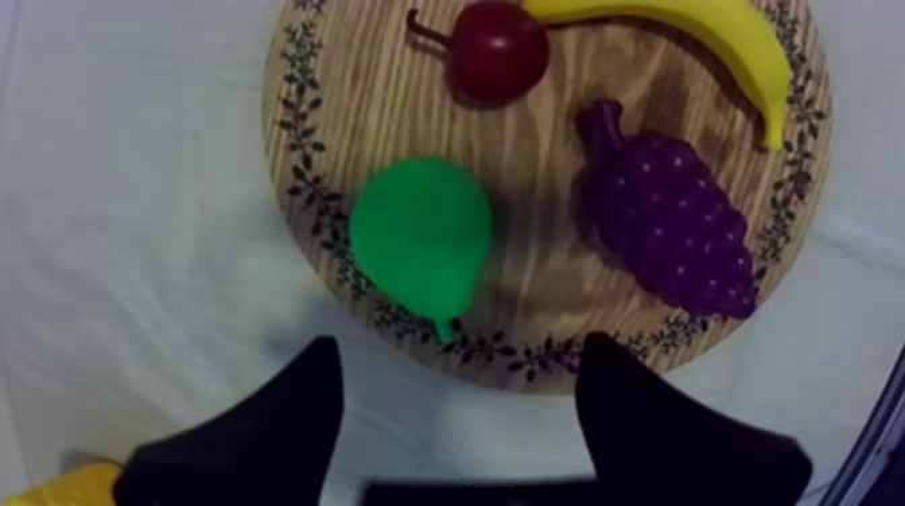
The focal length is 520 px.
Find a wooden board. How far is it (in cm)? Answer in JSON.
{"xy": [362, 111], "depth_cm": 26.9}
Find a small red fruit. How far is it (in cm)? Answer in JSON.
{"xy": [497, 45], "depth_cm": 21.8}
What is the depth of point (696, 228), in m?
0.226
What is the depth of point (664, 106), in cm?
26.0
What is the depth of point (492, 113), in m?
0.269
